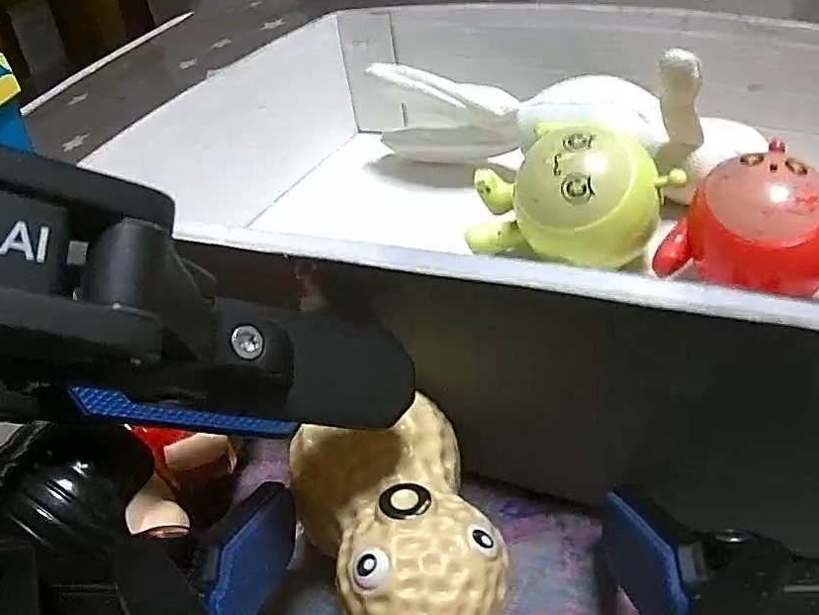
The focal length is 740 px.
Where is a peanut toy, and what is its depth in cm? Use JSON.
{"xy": [409, 555], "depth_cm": 12.1}
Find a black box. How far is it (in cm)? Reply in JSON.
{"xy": [696, 397], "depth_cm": 13.8}
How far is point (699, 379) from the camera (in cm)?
13.5
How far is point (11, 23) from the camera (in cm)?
344.0
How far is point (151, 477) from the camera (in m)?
0.167
